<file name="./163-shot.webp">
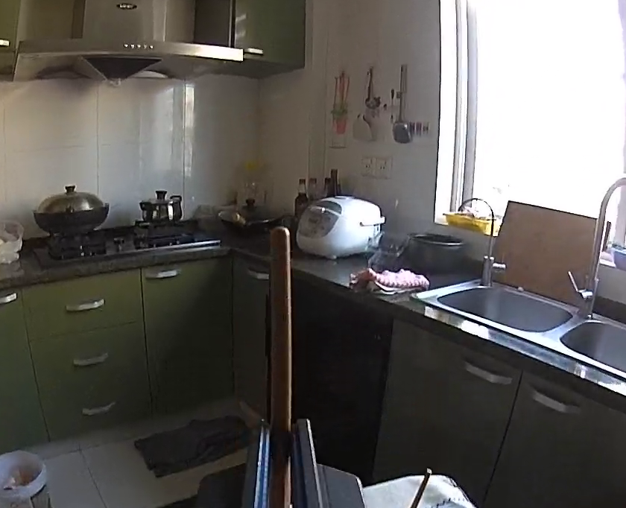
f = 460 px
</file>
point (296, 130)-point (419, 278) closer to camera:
point (419, 278)
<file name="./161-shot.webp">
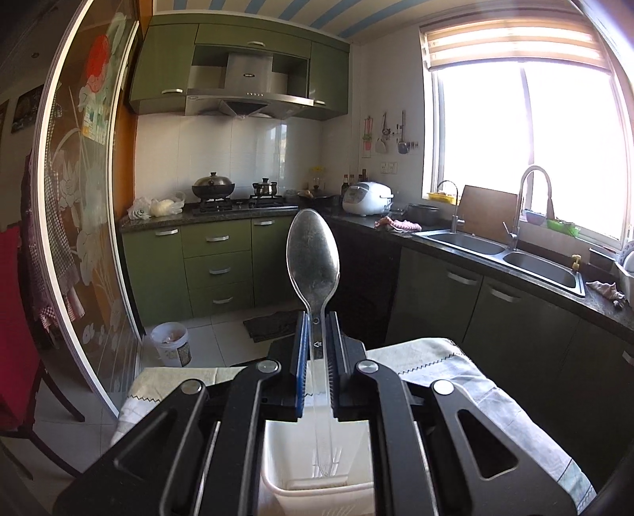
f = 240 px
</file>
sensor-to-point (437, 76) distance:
1.2 m
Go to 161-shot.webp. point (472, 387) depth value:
0.3 m
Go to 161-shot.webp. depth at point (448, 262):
0.8 m
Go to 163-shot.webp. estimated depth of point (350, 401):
1.4 m
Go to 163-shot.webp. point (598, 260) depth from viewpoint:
1.1 m
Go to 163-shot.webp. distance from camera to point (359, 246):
1.7 m
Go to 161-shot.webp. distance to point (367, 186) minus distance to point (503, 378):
0.9 m
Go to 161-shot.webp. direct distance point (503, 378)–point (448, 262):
0.5 m
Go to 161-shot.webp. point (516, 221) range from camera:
0.9 m
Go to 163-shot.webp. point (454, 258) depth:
1.6 m
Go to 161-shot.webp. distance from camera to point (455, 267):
0.8 m
